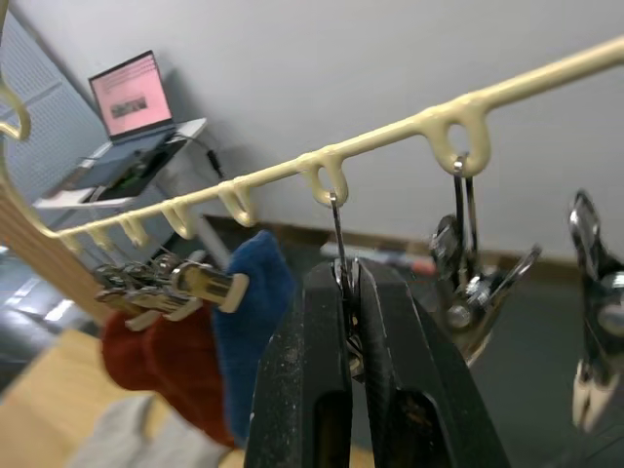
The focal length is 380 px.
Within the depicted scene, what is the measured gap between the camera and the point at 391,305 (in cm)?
7.5

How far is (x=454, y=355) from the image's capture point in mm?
66

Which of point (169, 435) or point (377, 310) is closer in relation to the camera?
point (377, 310)

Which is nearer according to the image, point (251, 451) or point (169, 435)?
point (251, 451)

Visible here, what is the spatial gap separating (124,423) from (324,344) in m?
0.454

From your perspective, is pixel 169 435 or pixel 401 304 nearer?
pixel 401 304

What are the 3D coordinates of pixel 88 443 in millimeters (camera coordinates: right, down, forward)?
(-251, 233, 420)

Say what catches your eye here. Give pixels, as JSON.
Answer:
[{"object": "metal clip", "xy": [342, 279]}]

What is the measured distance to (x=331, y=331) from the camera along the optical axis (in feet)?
0.227

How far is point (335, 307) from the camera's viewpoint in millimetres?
75

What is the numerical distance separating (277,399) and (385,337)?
2.1cm

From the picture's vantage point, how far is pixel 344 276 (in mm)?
94

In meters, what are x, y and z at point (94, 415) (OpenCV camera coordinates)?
(-0.267, 0.221, 0.459)

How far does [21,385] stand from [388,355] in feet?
2.261

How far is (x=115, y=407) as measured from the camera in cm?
44.2

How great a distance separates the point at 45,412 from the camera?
0.492m

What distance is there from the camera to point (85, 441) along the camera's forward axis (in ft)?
1.404
